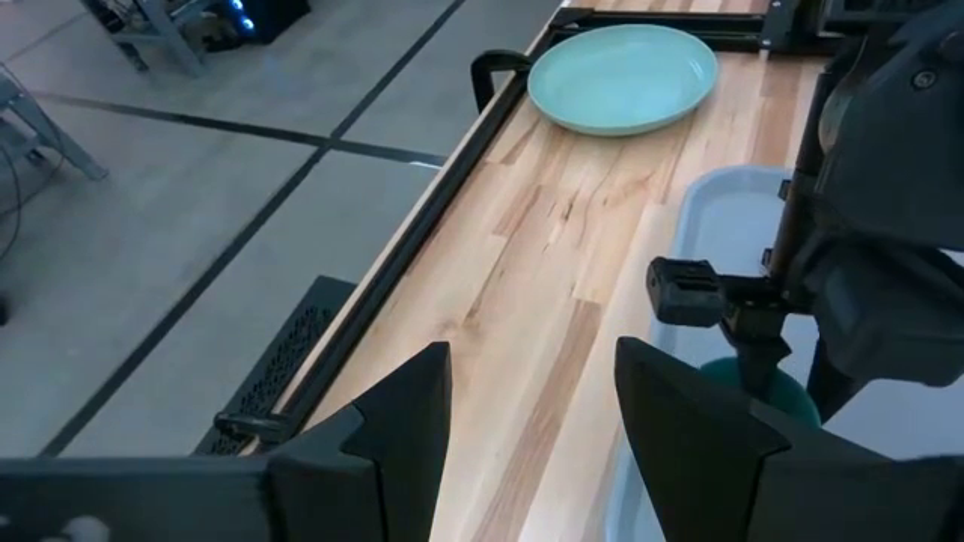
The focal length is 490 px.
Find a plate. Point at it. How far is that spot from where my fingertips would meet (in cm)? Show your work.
Where the fingertips would meet: pixel (532, 361), depth ≈ 11.0 cm
Plate: pixel (624, 77), depth ≈ 71.1 cm
Forward = object depth - fingertip depth = 71.1 - 11.0 = 60.1 cm
Right of the fingertips ≈ 19.1 cm
Down from the fingertips ≈ -31.0 cm
Distance = √(forward² + right² + down²) = √(60.1² + 19.1² + (-31.0)²) = 70.3 cm
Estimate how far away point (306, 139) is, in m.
2.491
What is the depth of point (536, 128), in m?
0.680
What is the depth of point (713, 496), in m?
0.068
